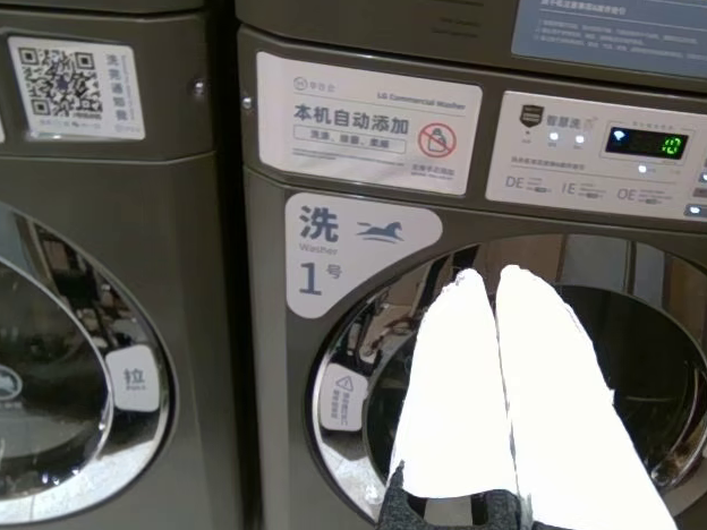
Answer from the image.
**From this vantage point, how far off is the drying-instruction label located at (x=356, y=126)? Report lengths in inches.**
25.1

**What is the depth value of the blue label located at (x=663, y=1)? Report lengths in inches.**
22.1

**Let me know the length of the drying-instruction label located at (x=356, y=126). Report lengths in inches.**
7.5

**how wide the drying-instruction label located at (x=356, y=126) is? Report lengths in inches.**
3.9

